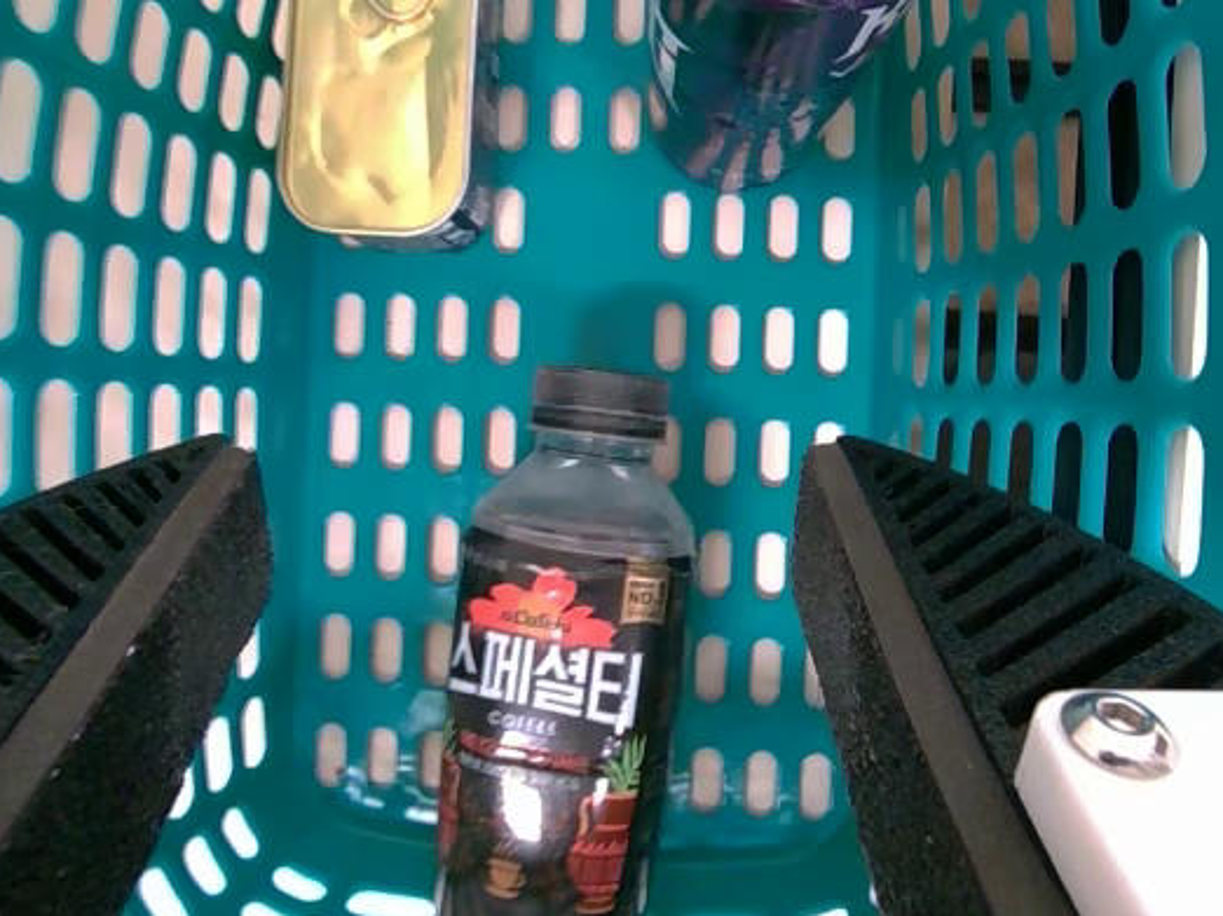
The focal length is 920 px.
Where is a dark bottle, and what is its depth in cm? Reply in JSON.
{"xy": [563, 685], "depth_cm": 23.7}
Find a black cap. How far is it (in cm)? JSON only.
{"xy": [610, 404], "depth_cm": 25.2}
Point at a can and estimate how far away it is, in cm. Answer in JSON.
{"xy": [392, 64], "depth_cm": 26.3}
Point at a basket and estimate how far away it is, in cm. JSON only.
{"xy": [85, 286], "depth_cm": 21.5}
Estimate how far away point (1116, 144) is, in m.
0.18
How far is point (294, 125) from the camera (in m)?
0.26
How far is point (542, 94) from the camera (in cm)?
31.1
